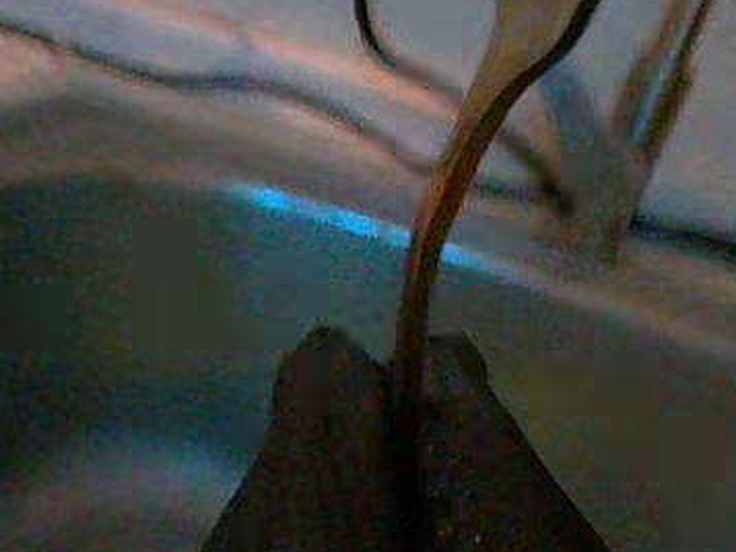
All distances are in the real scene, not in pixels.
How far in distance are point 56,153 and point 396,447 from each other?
0.304 metres

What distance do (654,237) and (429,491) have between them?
0.374 m

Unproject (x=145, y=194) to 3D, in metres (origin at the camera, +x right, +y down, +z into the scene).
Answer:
(-0.096, -0.035, 0.353)

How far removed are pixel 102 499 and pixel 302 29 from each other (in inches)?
10.16

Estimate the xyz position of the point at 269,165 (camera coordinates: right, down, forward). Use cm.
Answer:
(-4.6, -5.0, 37.8)

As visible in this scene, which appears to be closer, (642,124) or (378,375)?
(378,375)

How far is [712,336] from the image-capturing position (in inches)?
13.65

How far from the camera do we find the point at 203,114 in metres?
0.413

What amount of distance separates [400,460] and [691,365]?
0.983 feet

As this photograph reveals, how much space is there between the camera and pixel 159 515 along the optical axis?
37.9 cm

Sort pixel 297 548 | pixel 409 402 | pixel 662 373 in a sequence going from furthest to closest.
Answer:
pixel 662 373 > pixel 409 402 > pixel 297 548

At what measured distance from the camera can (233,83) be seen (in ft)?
1.464

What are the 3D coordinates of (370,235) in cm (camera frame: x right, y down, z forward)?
(0.1, -1.7, 36.2)

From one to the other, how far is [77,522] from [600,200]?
0.269 meters

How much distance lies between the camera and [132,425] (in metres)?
0.385

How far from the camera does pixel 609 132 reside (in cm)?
33.7

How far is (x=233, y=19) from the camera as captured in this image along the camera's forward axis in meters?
0.445

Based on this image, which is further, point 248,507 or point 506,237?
point 506,237

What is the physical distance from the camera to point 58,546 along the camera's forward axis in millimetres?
348

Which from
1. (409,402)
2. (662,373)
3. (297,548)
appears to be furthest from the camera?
(662,373)

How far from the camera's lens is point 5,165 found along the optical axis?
0.317 meters

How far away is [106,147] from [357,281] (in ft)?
0.410

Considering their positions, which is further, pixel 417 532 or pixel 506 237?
pixel 506 237
